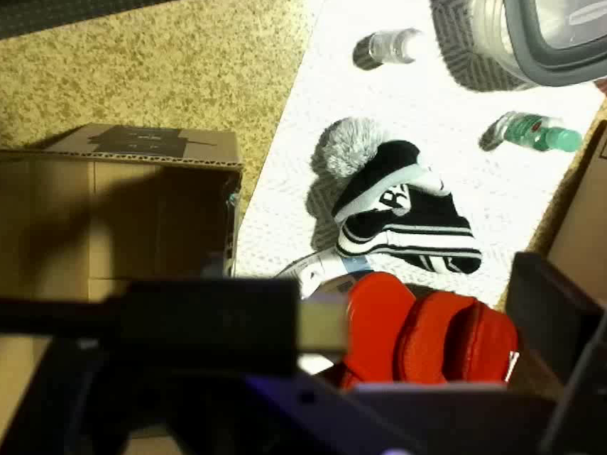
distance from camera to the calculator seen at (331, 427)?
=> Not in the image.
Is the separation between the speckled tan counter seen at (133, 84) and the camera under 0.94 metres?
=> Yes.
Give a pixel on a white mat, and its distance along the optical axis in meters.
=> (512, 197), 0.664 metres
